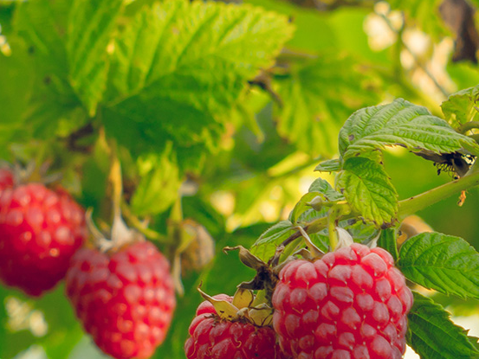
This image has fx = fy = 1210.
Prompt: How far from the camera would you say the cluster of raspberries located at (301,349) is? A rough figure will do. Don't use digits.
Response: sixteen centimetres

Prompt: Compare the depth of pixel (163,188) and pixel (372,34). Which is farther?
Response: pixel (372,34)

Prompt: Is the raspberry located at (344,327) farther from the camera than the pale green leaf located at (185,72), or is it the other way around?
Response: the pale green leaf

